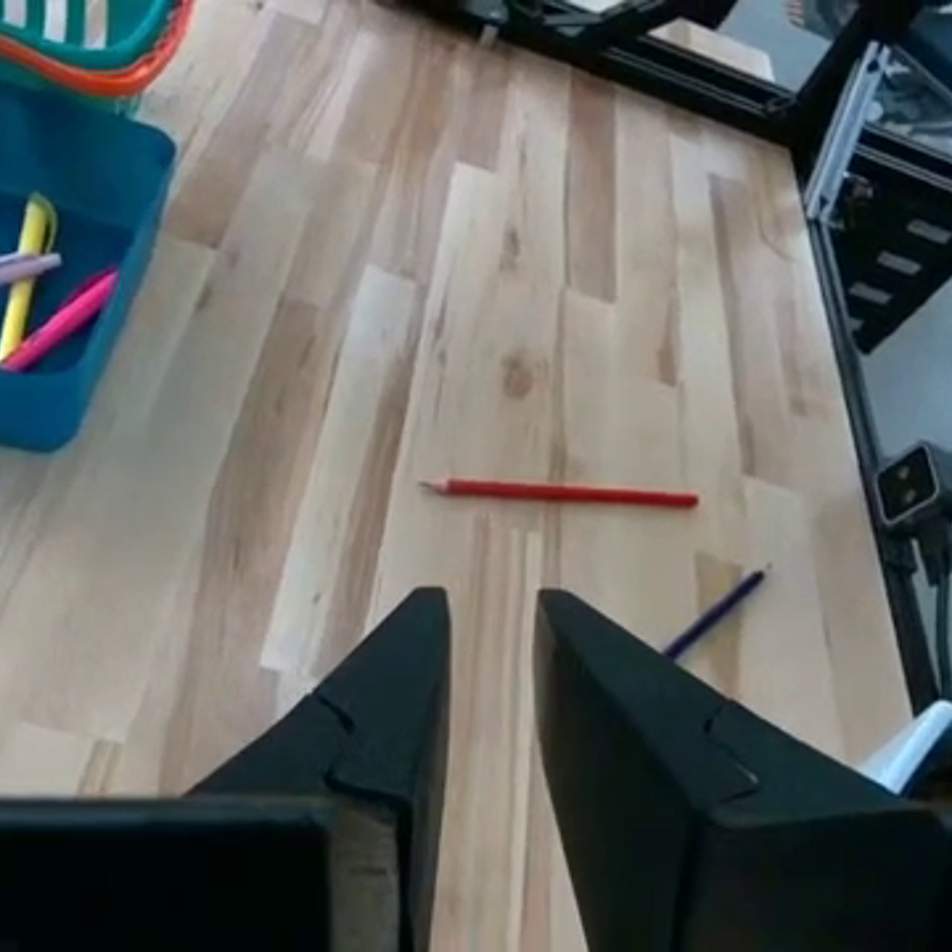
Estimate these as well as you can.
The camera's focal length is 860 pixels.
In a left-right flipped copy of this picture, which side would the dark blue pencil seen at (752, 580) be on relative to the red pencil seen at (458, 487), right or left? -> left
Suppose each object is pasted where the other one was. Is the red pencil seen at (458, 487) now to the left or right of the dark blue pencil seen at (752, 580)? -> right
